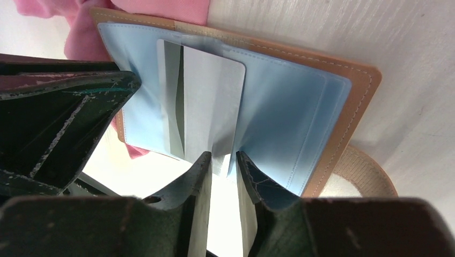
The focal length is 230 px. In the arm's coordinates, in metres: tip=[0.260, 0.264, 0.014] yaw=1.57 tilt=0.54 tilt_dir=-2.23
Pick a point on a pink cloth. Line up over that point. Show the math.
Pink cloth: pixel (188, 10)
Where the gripper would land: (226, 152)
Gap right in the picture ≈ -0.021 m
Gap up in the picture ≈ 0.083 m
Picture right, in the arm's axes = (cos(yaw), sin(yaw)) = (cos(1.57), sin(1.57)) = (0.001, 1.000)
Picture up, in the arm's axes = (-sin(yaw), cos(yaw)) = (-1.000, 0.001)
Move = gap right · picture right + gap up · picture up = -0.021 · (0.001, 1.000) + 0.083 · (-1.000, 0.001) = (-0.083, -0.021) m
Goal = tip + move = (0.260, 0.264) + (-0.083, -0.021) = (0.177, 0.243) m
Distance to move = √((-0.083)² + (-0.021)²) = 0.086 m
Lined up to begin with (within 0.02 m)? 0.086 ≥ 0.02, so no
